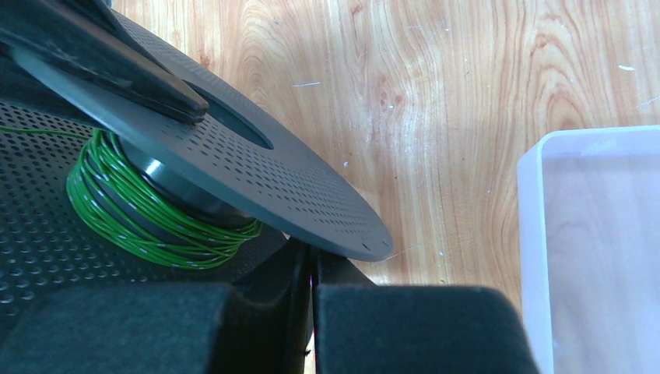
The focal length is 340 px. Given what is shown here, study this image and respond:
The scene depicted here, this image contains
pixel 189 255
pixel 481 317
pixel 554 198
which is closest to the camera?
pixel 481 317

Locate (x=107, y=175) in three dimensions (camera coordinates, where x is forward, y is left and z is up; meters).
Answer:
(0.121, 0.080, 0.003)

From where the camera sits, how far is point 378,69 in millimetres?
242

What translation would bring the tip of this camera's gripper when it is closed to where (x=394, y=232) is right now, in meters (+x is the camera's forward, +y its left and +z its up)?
(0.080, -0.052, -0.013)

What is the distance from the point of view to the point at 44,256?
0.107 metres

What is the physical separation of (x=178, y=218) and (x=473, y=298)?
117mm

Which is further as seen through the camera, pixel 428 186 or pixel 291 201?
pixel 428 186

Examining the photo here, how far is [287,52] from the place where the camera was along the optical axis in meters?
0.269

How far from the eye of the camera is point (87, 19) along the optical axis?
0.080m

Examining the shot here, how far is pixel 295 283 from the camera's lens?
83 millimetres

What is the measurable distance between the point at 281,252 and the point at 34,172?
107mm

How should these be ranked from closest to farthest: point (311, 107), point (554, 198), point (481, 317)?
point (481, 317)
point (554, 198)
point (311, 107)

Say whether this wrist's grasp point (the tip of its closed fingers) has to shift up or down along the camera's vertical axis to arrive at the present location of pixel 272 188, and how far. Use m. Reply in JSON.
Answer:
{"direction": "up", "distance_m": 0.018}

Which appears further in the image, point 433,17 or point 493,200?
point 433,17

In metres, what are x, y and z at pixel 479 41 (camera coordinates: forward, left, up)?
(0.219, -0.101, 0.095)

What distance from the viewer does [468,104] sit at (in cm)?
21.9

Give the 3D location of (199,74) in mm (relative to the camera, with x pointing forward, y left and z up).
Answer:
(163, 62, 54)

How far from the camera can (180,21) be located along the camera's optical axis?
0.313m

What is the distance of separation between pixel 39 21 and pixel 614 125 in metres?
0.254

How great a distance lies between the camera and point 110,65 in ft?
0.235

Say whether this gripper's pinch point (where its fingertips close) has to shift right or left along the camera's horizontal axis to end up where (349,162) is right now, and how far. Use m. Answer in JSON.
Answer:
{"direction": "right", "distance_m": 0.023}

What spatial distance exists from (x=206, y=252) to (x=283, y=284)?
75mm

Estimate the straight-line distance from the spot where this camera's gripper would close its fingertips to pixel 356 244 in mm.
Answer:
48

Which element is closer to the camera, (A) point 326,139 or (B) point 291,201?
(B) point 291,201

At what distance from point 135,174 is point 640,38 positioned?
270 mm

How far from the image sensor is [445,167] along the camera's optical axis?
22.1cm

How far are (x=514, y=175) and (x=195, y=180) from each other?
19.9 centimetres
